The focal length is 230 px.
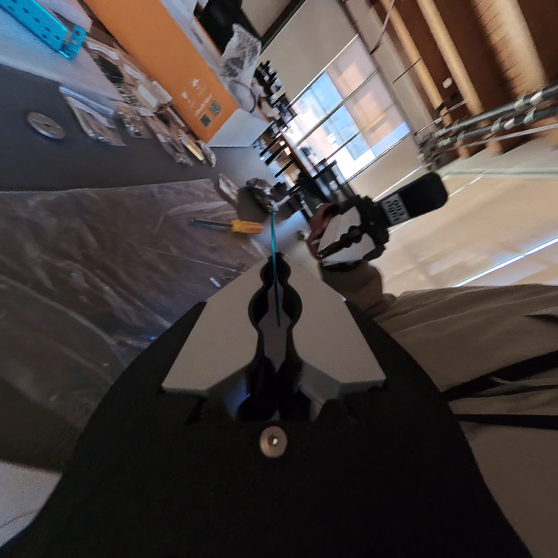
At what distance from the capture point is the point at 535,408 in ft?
0.72

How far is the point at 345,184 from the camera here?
2.19 meters

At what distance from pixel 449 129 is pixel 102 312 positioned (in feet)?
18.46

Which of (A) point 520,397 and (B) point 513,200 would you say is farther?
(B) point 513,200

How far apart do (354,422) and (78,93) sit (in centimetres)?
32.7

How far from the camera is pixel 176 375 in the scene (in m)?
0.07

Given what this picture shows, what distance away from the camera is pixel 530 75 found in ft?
8.63

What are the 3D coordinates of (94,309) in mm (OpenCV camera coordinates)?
(-108, 18, 137)

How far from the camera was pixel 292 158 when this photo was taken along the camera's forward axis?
2.38m

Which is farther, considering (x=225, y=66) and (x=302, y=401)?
(x=225, y=66)

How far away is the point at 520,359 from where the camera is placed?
24.9 cm

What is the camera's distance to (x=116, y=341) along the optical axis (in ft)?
0.45

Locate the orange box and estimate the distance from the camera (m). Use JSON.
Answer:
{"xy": [169, 60], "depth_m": 0.349}

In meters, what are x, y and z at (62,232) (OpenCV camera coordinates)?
(-0.134, -0.029, 0.145)

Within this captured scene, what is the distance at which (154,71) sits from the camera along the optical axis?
35.9cm

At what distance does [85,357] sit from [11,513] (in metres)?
0.06

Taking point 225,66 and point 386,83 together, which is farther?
point 386,83

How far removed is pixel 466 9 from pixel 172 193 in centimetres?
535.6
